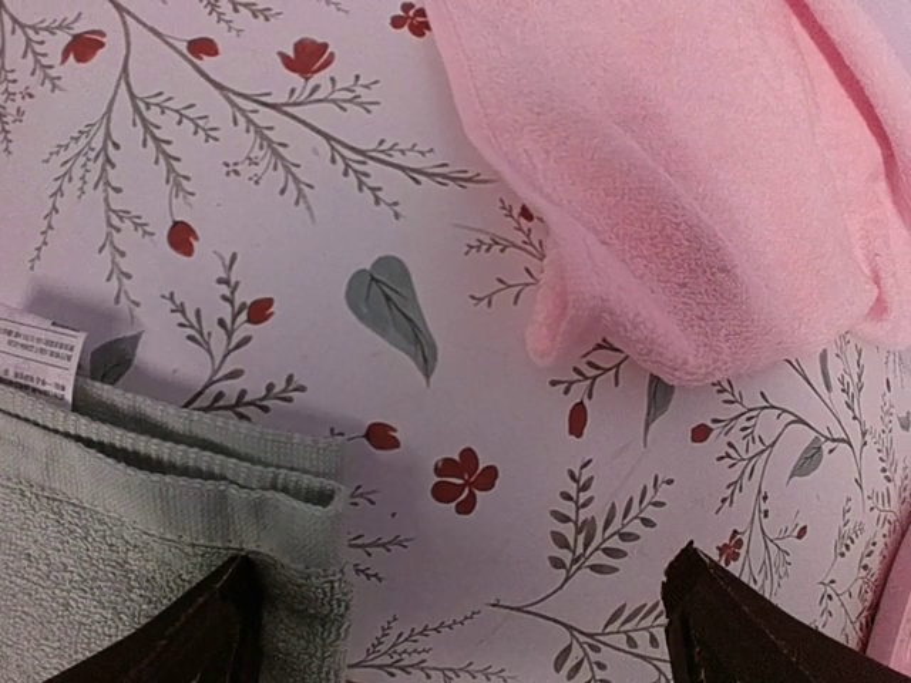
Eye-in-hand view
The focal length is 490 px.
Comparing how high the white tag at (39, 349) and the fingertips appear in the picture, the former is higher.
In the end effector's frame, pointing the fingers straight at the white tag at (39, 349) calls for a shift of 10.0 cm to the left and 4.9 cm up.
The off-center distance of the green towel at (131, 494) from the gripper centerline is 7.1 cm to the left.
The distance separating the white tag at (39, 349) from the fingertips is 11.2 cm.
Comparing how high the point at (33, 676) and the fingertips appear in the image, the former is lower.
